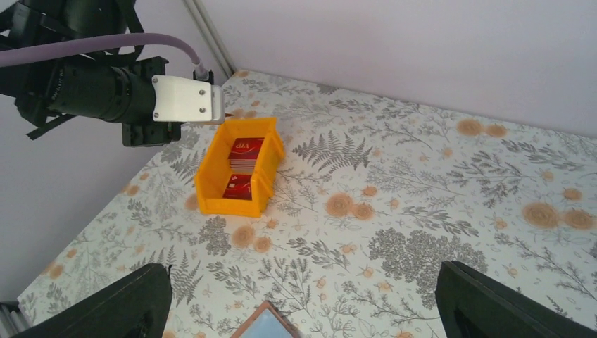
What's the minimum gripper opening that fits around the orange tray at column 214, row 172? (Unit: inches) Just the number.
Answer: 5.4
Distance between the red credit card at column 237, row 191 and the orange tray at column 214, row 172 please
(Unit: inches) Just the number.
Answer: 2.3
